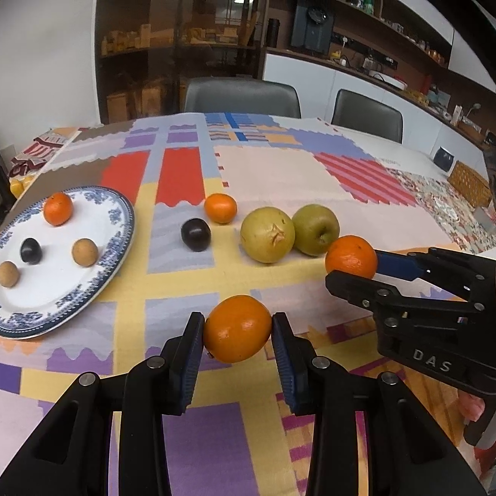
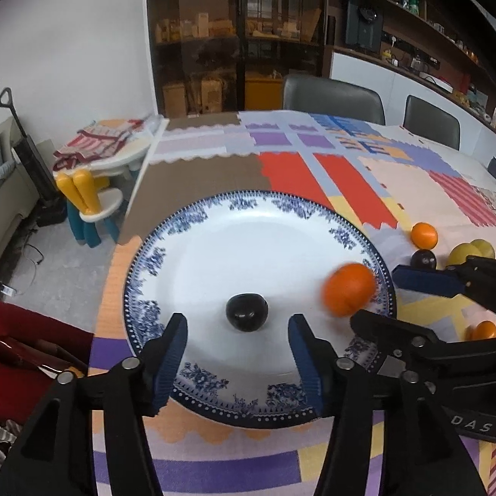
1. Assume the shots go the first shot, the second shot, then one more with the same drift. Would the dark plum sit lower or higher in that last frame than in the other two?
Lower
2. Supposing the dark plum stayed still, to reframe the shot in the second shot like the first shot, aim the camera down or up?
Down
